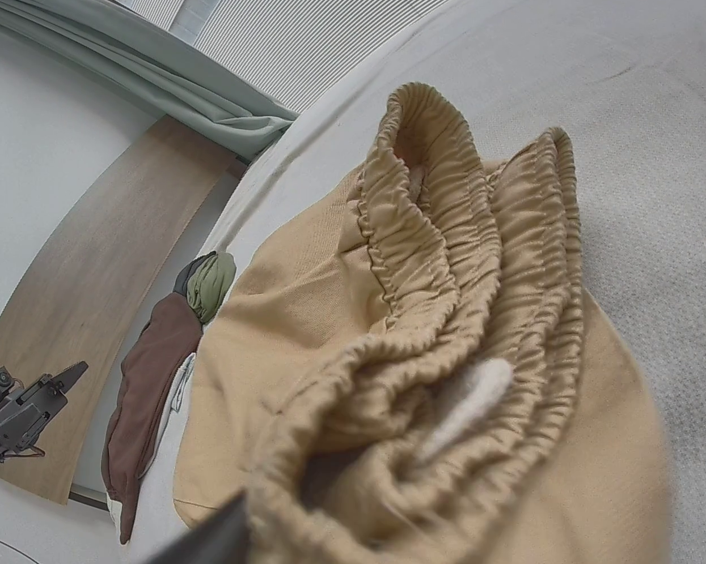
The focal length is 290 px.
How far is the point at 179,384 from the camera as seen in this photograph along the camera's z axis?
1.172 feet

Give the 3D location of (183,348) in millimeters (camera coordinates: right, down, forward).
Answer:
(-252, 92, 388)

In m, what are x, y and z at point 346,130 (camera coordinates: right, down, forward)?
(-0.009, -0.218, 0.406)

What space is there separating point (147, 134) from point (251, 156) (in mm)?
457

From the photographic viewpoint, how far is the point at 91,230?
0.78 metres

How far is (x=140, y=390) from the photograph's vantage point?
0.37 metres

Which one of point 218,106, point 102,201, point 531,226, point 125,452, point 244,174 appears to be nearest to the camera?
point 531,226

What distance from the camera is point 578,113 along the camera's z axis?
4.61 inches

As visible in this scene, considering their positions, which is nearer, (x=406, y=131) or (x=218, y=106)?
(x=406, y=131)

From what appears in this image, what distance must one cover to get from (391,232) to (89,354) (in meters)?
0.98

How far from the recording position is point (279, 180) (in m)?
0.55

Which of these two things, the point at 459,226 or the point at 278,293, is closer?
the point at 459,226

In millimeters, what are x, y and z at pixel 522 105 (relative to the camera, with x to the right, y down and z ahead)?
(100, -109, 152)

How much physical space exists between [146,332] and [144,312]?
437mm

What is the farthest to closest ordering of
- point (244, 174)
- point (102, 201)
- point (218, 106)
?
point (244, 174), point (218, 106), point (102, 201)

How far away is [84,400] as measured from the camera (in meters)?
0.60

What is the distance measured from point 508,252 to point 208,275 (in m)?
0.44

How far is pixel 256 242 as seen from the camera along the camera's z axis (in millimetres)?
424

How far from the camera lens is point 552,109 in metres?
0.13

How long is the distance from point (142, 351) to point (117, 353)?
0.46 m

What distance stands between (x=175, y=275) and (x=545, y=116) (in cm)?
108.6

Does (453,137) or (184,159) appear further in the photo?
(184,159)

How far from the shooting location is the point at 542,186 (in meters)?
0.10
